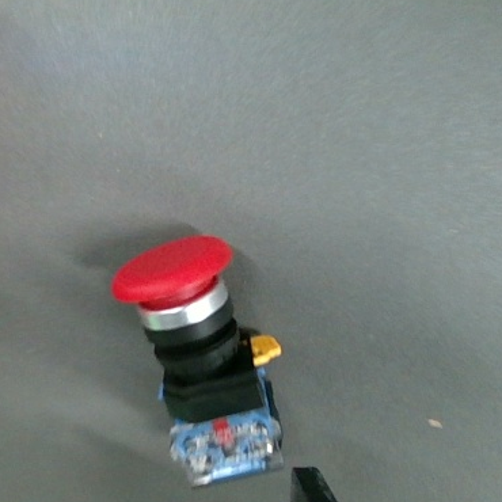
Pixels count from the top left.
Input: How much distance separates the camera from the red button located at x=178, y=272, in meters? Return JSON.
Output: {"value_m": 0.154}
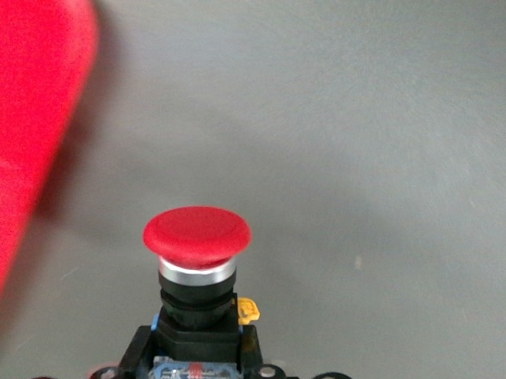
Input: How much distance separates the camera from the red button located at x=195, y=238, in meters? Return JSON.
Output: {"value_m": 0.130}
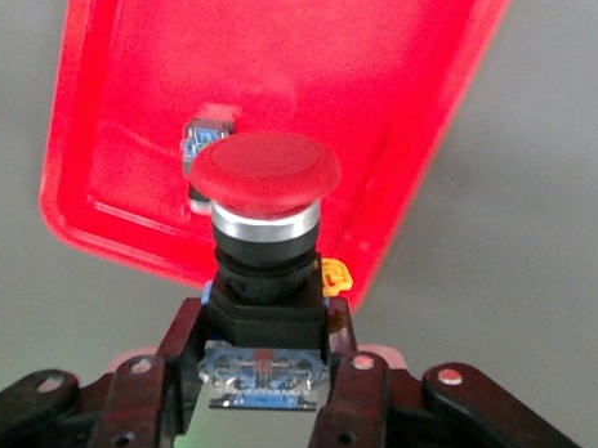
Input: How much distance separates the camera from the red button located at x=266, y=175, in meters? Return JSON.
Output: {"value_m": 0.128}
